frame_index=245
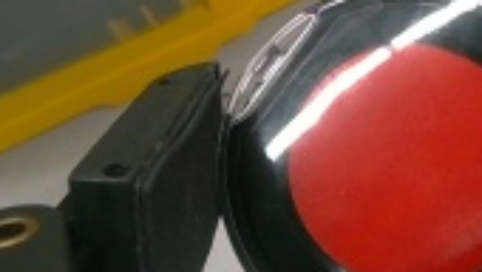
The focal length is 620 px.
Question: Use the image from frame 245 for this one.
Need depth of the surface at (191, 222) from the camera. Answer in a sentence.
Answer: The camera depth at the surface at (191, 222) is 8.5 cm.

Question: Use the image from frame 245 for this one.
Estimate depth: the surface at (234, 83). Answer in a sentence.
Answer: Measured from the camera, the surface at (234, 83) is 30.8 cm away.

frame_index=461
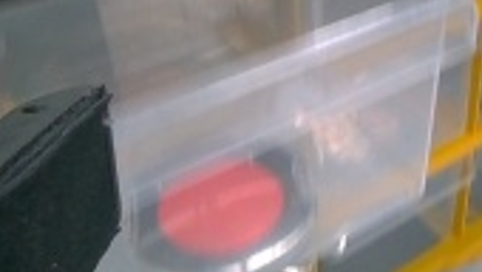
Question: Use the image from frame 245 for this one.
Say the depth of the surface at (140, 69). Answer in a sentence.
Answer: The picture puts the surface at (140, 69) at a depth of 29.2 cm.

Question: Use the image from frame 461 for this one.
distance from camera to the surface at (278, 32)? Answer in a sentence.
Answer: Looking through the camera, the surface at (278, 32) is about 22.0 cm away.

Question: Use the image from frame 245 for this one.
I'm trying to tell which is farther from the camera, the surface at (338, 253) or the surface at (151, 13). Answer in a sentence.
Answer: Between the surface at (338, 253) and the surface at (151, 13), the greater distance from the camera belongs to the surface at (151, 13).

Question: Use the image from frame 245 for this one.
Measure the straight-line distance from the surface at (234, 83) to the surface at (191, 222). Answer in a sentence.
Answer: The surface at (234, 83) and the surface at (191, 222) are 22.6 cm apart.

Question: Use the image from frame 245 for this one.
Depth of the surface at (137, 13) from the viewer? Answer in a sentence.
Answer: The surface at (137, 13) lies at roughly 28.9 cm from the camera.

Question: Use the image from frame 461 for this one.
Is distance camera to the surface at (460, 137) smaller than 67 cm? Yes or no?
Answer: Yes

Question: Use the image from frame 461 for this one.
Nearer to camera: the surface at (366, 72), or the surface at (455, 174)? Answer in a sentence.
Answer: Out of the surface at (366, 72) and the surface at (455, 174), closest to the camera is the surface at (366, 72).

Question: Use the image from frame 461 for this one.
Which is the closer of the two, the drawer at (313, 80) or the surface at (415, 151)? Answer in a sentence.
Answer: The drawer at (313, 80) and the surface at (415, 151) differ in depth, and the closer of them is the drawer at (313, 80).

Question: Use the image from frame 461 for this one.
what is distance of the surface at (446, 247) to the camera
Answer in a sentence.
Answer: Along the camera's viewing axis, the surface at (446, 247) is 42.2 cm out.

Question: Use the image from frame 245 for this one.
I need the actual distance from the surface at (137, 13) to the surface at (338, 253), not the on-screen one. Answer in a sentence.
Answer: The distance of the surface at (137, 13) from the surface at (338, 253) is about 22.8 cm.

